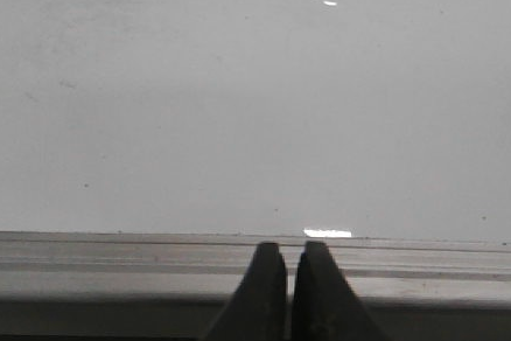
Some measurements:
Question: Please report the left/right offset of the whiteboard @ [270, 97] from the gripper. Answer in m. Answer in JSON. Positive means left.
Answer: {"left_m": 0.005}

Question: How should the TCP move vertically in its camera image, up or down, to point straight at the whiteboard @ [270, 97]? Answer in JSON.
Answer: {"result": "up"}

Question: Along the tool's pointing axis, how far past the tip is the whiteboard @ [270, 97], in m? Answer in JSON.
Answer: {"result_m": 0.072}

